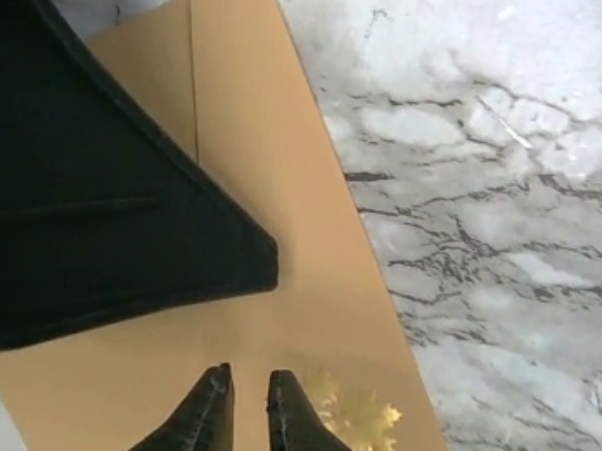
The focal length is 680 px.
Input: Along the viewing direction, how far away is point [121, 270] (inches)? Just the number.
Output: 5.5
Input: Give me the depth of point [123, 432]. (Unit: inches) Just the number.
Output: 7.2
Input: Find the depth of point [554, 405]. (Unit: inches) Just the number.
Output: 7.0
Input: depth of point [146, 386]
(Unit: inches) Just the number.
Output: 7.1
